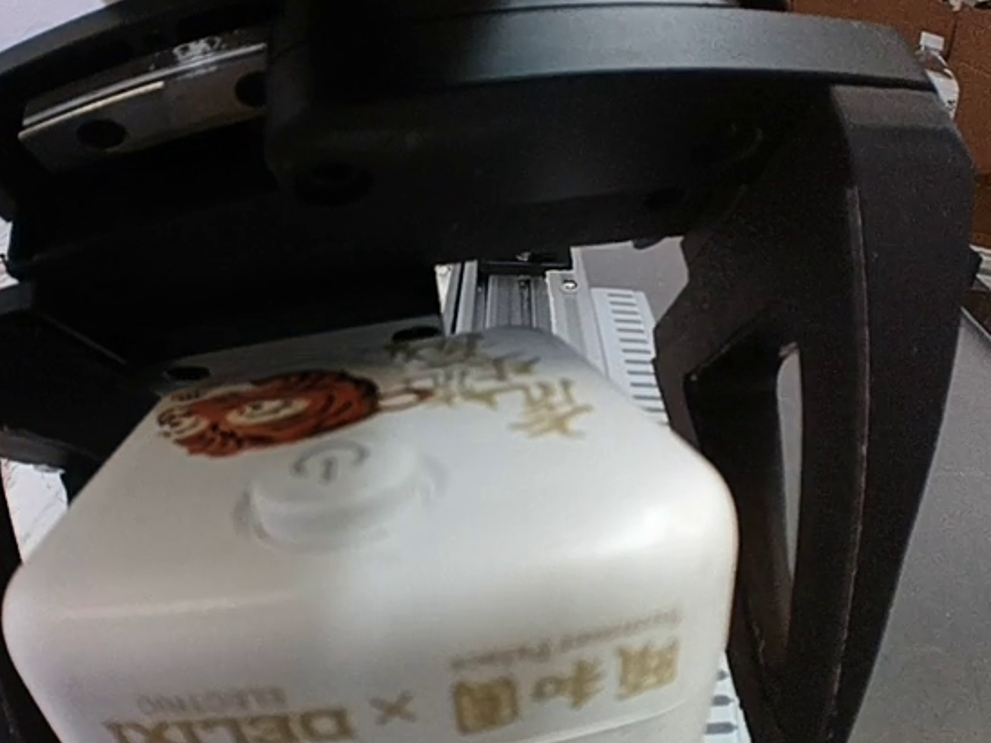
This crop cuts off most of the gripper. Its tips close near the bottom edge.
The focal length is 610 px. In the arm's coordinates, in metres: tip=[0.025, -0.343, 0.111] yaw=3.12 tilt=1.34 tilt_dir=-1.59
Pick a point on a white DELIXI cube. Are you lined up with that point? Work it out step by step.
White DELIXI cube: pixel (377, 639)
Spot straight below the gripper: (429, 715)
Error right in the picture ≈ -0.002 m
Error up in the picture ≈ -0.021 m, ignoring height (the point only appears above the landing spot because of the viewpoint)
Picture right, in the arm's axes = (cos(yaw), sin(yaw)) = (cos(3.12), sin(3.12)) = (-1.000, 0.022)
Picture up, in the arm's axes = (-sin(yaw), cos(yaw)) = (-0.022, -1.000)
Move = error right × picture right + error up × picture up = -0.002 × (-1.000, 0.022) + (-0.021) × (-0.022, -1.000) = (0.002, 0.021) m
Target = tip + move = (0.025, -0.343) + (0.002, 0.021) = (0.027, -0.322) m
Length of the move = √(0.002² + 0.021²) = 0.021 m
Lined up (within 0.02 m)? 0.021 ≥ 0.02, so no
